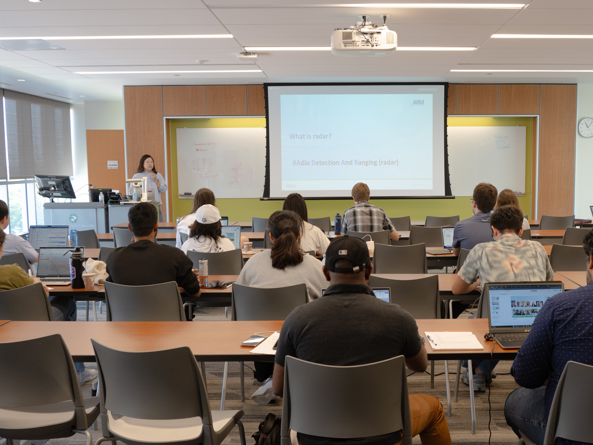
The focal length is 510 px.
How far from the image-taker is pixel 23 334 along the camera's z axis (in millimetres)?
2636

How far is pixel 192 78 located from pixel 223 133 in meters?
1.26

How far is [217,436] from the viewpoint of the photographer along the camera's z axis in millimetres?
2029

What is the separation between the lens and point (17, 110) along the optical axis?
1042 cm

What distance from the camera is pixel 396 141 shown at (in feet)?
27.3

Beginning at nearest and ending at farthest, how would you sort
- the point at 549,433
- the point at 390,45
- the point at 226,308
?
the point at 549,433, the point at 390,45, the point at 226,308

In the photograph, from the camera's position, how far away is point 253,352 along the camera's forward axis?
221cm

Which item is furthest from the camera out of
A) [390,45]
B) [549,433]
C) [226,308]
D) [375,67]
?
[375,67]

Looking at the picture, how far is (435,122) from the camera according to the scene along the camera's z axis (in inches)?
323

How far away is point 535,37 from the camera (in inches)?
207

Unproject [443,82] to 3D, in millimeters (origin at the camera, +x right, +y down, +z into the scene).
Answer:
(2444, -2343, 8368)

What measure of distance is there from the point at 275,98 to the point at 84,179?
6.15m

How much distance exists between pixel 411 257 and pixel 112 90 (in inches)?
308

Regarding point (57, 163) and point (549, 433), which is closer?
point (549, 433)

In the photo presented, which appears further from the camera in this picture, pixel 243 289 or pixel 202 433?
pixel 243 289

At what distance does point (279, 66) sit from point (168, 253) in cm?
462

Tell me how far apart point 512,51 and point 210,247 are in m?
4.31

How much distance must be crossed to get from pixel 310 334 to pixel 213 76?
7056 mm

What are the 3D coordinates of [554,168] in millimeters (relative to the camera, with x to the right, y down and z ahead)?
(4502, -946, 8569)

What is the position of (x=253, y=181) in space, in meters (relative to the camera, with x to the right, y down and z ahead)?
(-0.75, -0.74, 9.39)

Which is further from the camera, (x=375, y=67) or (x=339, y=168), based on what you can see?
(x=339, y=168)

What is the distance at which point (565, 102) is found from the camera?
846 centimetres

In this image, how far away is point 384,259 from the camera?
4.25m
